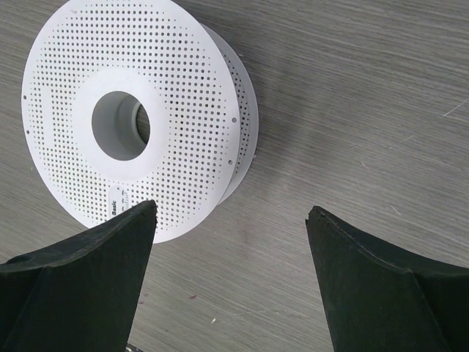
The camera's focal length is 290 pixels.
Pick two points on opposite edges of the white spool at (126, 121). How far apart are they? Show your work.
True size ≈ 20.6 cm
Edges: (23, 121), (257, 121)
Size in pixels = 257 − 23 = 234 px
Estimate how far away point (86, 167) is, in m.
0.243
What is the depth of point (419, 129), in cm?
22.7
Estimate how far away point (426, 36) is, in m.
0.213
